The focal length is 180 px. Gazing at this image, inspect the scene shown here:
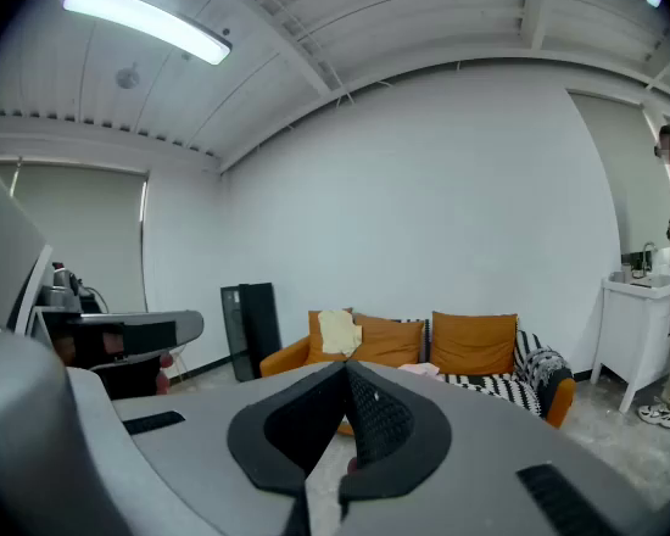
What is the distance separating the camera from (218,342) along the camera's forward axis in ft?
7.063

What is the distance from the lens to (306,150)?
5.620 feet

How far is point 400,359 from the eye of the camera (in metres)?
0.995

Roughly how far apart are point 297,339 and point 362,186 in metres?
1.568

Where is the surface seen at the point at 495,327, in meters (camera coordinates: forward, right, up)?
(0.825, 0.927, -0.344)

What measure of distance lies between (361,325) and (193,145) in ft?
9.931

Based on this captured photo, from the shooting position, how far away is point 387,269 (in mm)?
1343

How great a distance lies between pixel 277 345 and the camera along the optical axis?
6.192 feet

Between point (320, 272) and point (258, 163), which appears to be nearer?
point (320, 272)

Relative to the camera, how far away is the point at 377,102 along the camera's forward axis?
1328 millimetres

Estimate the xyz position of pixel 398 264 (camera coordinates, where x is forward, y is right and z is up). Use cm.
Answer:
(130.1, 46.8, 2.3)

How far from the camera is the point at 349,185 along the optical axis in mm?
1489

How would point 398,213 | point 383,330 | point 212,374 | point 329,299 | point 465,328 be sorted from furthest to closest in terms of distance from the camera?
point 212,374 → point 329,299 → point 398,213 → point 383,330 → point 465,328

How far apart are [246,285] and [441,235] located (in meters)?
1.690

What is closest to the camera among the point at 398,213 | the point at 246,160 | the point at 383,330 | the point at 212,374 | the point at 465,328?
the point at 465,328

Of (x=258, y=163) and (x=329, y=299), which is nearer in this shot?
(x=329, y=299)

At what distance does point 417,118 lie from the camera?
46.09 inches

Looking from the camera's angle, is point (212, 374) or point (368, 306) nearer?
point (368, 306)

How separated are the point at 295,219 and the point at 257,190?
0.787 m

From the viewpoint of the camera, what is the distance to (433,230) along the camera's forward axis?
3.852 feet

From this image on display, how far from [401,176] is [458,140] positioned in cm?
52.2

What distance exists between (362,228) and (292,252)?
74.4 cm

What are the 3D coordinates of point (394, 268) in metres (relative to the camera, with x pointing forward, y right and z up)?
(1.321, 0.437, -0.004)
